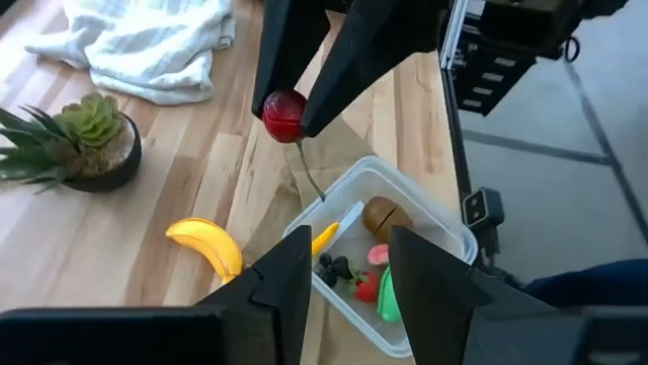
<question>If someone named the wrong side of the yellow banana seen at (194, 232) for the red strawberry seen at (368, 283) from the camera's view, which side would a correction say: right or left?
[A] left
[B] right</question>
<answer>B</answer>
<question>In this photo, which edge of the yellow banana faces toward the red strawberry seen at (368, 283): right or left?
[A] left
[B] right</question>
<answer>B</answer>
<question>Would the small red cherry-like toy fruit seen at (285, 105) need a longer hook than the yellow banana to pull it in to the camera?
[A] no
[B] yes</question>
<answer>A</answer>
